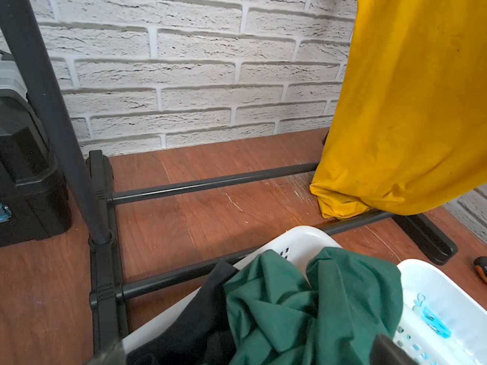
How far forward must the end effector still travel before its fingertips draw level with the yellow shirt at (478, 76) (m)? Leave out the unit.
0.271

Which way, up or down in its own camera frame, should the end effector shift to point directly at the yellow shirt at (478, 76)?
up

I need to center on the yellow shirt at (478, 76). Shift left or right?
right

